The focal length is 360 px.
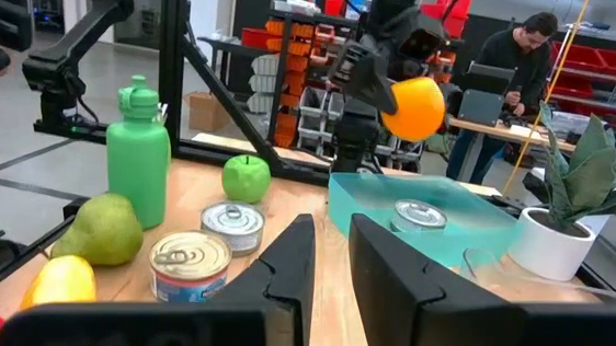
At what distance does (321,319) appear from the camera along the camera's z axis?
1.250 feet

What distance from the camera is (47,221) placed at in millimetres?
1777

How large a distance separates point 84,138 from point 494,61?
226.3 cm

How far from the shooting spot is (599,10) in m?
4.101

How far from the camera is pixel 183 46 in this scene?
620 mm

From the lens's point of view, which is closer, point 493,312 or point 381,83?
point 493,312

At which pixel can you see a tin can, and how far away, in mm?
(421, 212), 591 mm

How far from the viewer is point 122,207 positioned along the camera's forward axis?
0.385 meters

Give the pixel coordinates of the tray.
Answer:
[458,232]

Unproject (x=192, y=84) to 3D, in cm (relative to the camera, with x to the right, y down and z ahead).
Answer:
(-127.6, -97.2, 384.2)

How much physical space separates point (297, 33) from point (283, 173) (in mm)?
1983

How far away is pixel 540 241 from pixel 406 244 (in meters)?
0.550

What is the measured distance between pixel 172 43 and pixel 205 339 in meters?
0.672

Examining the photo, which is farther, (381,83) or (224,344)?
(381,83)

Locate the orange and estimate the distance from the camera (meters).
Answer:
(415, 107), 0.399 meters

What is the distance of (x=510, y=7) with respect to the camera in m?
4.397

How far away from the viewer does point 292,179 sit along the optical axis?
27.67 inches

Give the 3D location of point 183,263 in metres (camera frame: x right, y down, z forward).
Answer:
(-0.127, 0.092, 0.358)

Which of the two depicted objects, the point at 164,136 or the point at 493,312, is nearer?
the point at 493,312

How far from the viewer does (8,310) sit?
31.3cm
